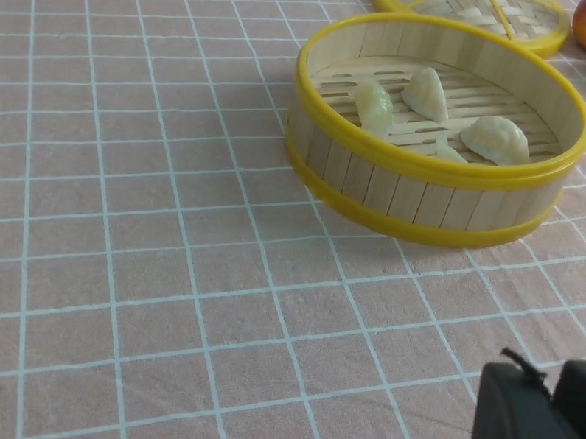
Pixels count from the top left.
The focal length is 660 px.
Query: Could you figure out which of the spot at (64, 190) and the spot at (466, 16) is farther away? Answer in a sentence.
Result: The spot at (466, 16) is deeper.
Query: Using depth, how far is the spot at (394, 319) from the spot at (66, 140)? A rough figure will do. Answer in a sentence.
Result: My estimate is 11 in.
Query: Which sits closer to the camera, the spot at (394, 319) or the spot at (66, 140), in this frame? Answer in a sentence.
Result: The spot at (394, 319) is the nearer one.
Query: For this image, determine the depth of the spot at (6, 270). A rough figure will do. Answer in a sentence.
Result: It's about 15 in away.
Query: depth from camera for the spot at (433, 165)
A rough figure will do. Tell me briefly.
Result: Estimated at 17 in.
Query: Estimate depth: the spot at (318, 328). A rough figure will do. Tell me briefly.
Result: Roughly 16 in.
